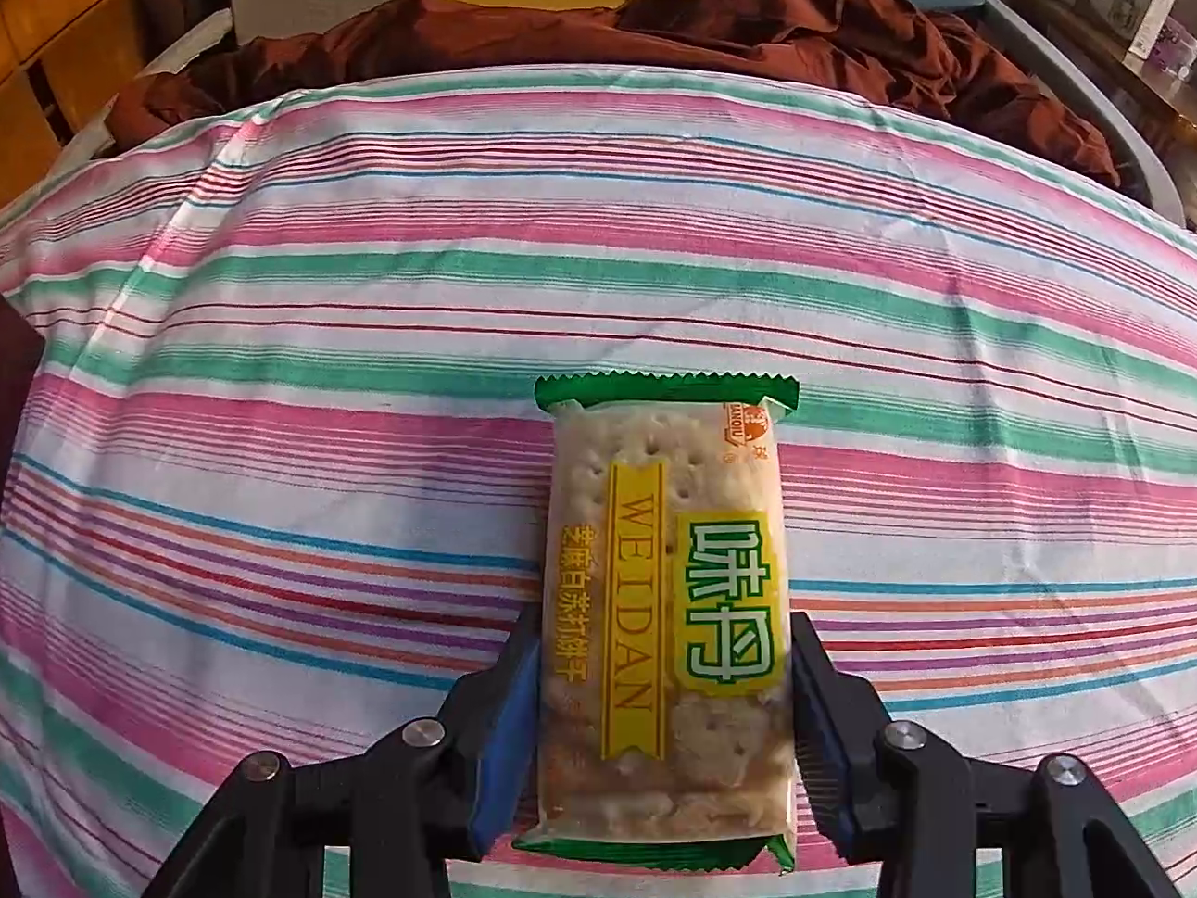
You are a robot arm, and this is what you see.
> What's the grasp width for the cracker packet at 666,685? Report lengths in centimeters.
4.6 cm.
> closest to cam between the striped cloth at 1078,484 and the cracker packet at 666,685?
The cracker packet.
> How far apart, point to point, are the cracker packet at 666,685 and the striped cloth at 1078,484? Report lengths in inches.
6.1 in.
